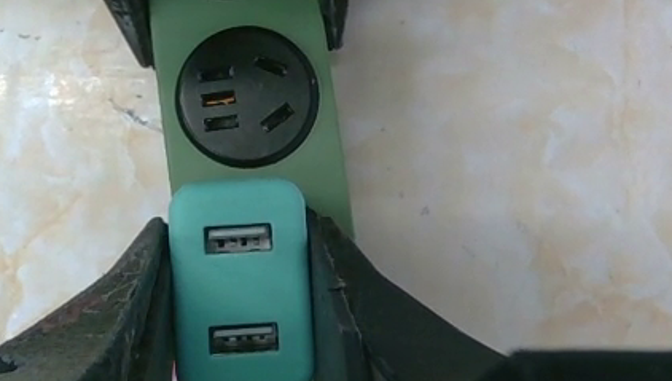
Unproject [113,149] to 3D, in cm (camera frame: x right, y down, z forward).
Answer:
(-6.8, -1.3, 20.4)

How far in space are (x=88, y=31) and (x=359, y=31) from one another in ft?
0.273

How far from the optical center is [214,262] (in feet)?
0.408

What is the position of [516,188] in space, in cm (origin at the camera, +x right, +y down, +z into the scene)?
(5.4, -0.1, 21.5)

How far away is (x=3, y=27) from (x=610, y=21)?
0.187m

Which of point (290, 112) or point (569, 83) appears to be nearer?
point (290, 112)

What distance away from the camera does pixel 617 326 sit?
21.8 centimetres

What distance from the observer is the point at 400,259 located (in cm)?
21.2

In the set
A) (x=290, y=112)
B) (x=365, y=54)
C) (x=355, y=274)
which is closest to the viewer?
(x=355, y=274)

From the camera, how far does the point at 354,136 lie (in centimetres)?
21.0

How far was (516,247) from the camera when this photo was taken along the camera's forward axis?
21.5 cm

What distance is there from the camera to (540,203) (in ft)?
0.707

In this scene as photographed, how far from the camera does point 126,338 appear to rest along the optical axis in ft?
0.266

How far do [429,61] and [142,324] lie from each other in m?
0.148

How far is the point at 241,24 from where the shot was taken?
0.175 m

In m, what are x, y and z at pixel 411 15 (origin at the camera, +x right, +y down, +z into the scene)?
(0.023, -0.054, 0.212)

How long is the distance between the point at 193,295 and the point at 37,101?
0.112 metres

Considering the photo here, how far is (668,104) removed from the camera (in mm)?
219

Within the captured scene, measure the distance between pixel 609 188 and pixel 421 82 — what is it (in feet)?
0.215

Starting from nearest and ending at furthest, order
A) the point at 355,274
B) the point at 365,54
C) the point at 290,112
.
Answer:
the point at 355,274
the point at 290,112
the point at 365,54

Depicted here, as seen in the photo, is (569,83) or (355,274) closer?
(355,274)
